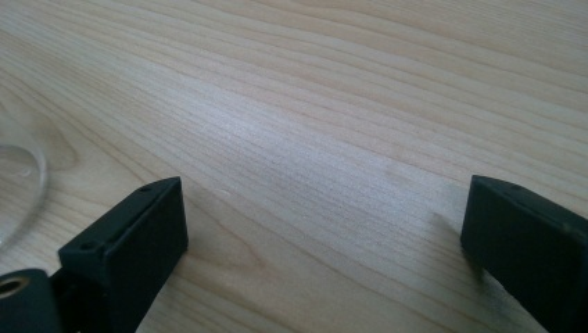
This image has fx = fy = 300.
Question: the camera and pixel (420,224) less than 8 inches apart?
Answer: yes

Question: Not the pixel distance, the real one: how far is pixel (339,117) from pixel (441,158), in inches? Just the number.
Answer: 1.6

Question: More than 7 inches between the camera and pixel (235,196)?
Answer: no

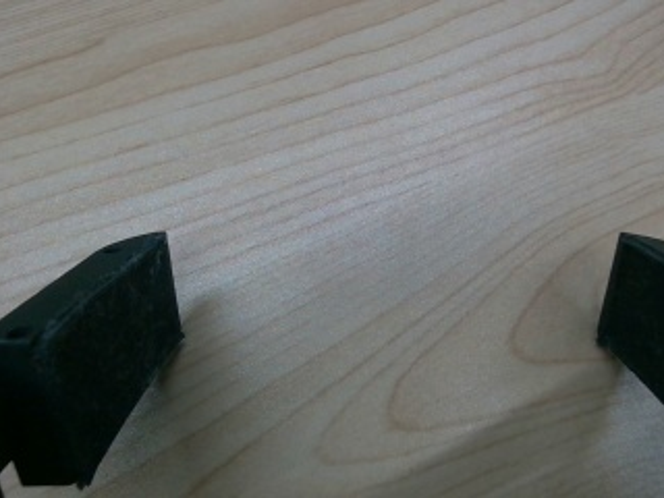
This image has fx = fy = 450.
Question: the camera and pixel (449,100) less than 3 inches apart?
Answer: no

Question: Not the pixel distance, the real one: how far is pixel (449,100) from pixel (482,88), in inches? Just the number.
Answer: 0.4

Question: More than 8 inches between the camera and pixel (482,88)?
Answer: no

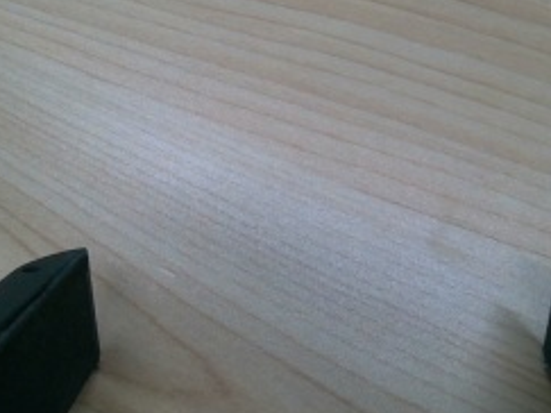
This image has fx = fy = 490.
Question: the camera and pixel (459,314) less than 7.4 inches apart?
Answer: yes

Question: Not the pixel distance, the real one: how far is pixel (459,314) from pixel (87,105), in inches? Just the number.
Answer: 4.1

Question: More than 5.7 inches between the camera and pixel (80,289)?
Answer: no

